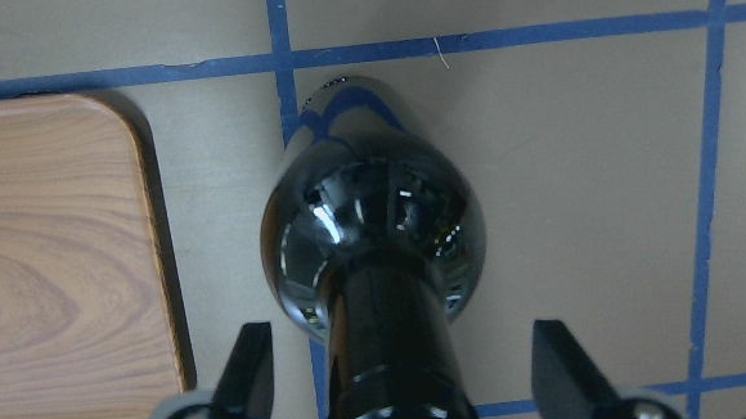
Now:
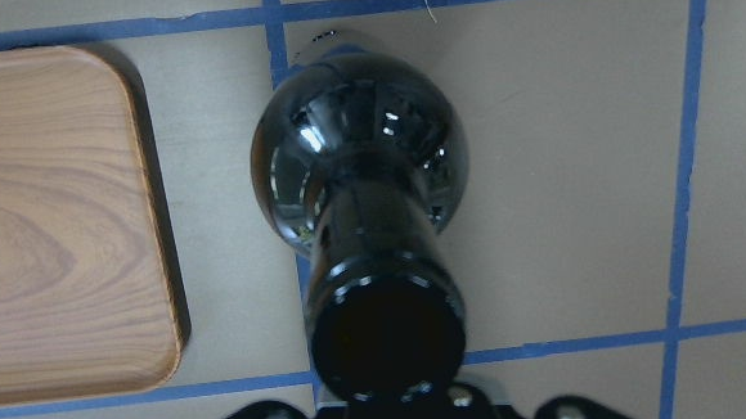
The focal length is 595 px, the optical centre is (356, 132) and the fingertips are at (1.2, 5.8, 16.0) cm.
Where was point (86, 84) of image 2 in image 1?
[95, 131]
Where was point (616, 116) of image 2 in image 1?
[633, 162]
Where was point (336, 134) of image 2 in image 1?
[351, 225]
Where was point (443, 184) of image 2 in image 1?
[460, 260]
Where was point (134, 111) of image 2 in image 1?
[142, 159]
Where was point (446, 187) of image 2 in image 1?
[464, 264]
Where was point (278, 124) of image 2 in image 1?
[290, 199]
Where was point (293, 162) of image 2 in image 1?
[306, 243]
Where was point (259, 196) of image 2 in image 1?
[267, 272]
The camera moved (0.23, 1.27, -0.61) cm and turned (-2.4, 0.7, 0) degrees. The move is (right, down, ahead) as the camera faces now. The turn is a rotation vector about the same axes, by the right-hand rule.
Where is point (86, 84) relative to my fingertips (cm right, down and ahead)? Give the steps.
Match in image 1: (95, 131)
Lens distortion: small
Corrected for the turn = (95, 131) rotated by (2.4, -0.7, 0) degrees = (86, 106)
Parallax in y = 106 - 84 = 22 px
Pixels from centre = 106 - 132 = -26 px
Depth = (focal length * move down - pixels from centre * move ahead) / parallax = (595 * 1.27 - (-26) * (-0.61)) / 22 = (755.65 - 15.86) / 22 = 739.79 / 22 = 33.6 cm
Right of the camera = (x - centre x) * depth / focal length = (86 - 356) * 33.6 / 595 = -15.2 cm
Down from the camera = (y - centre y) * depth / focal length = (84 - 132) * 33.6 / 595 = -2.7 cm
From the fingertips = (right, down, depth) - fingertips = (-15.2, -2.7, 33.6) - (1.2, 5.8, 16.0) = (-16.4, -8.5, 17.6) cm
Between the fingers? no
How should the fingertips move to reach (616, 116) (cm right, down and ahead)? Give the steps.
Match in image 1: (633, 162)
Lens distortion: small
Corrected for the turn = (633, 162) rotated by (2.4, -0.7, 0) degrees = (624, 137)
Parallax in y = 137 - 116 = 21 px
Pixels from centre = 137 - 132 = 5 px
Depth = (focal length * move down - pixels from centre * move ahead) / parallax = (595 * 1.27 - 5 * (-0.61)) / 21 = (755.65 - (-3.05)) / 21 = 758.7 / 21 = 36.1 cm
Right of the camera = (x - centre x) * depth / focal length = (616 - 356) * 36.1 / 595 = 15.8 cm
Down from the camera = (y - centre y) * depth / focal length = (116 - 132) * 36.1 / 595 = -1.0 cm
From the fingertips = (right, down, depth) - fingertips = (15.8, -1.0, 36.1) - (1.2, 5.8, 16.0) = (14.6, -6.8, 20.1) cm
Between the fingers? no
